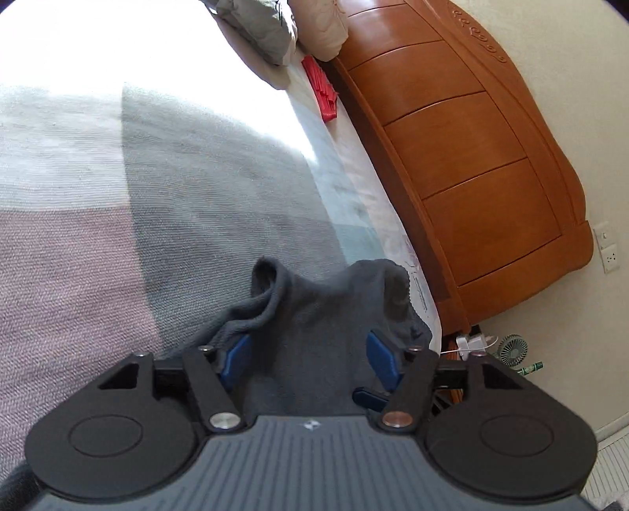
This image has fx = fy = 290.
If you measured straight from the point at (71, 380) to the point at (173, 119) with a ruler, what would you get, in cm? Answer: 17.5 cm.
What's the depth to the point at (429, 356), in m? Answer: 0.088 m.
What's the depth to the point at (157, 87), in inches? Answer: 6.5 in.
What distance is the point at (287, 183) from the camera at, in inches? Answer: 11.0 in.
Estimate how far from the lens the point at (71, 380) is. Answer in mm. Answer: 73 mm.
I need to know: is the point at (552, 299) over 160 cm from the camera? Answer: No.
